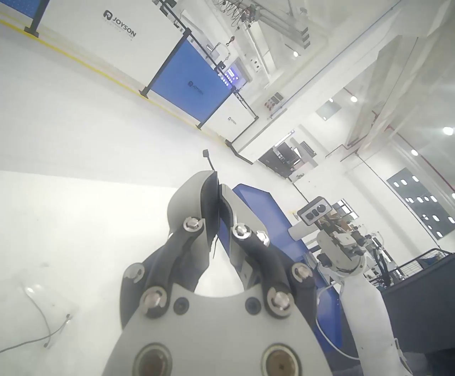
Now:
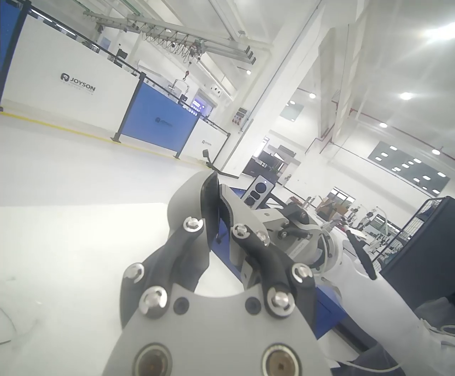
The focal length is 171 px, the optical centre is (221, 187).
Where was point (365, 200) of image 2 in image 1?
[369, 221]
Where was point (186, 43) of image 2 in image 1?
[239, 5]
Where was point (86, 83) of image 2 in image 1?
[128, 26]
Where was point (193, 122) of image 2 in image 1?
[224, 95]
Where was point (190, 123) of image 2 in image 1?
[222, 95]
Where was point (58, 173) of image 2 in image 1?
[83, 119]
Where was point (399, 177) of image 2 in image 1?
[409, 209]
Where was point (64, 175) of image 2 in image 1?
[89, 122]
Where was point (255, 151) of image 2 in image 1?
[277, 142]
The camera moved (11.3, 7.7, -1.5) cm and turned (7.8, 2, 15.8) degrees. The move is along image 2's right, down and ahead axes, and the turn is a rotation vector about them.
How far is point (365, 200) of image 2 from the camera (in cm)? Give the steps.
In image 1: (369, 221)
Lens distortion: too large to triangulate
Depth ≈ 613.7 cm
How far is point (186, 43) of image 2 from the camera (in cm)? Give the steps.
In image 1: (239, 5)
Lens distortion: too large to triangulate
Depth ≈ 462.9 cm
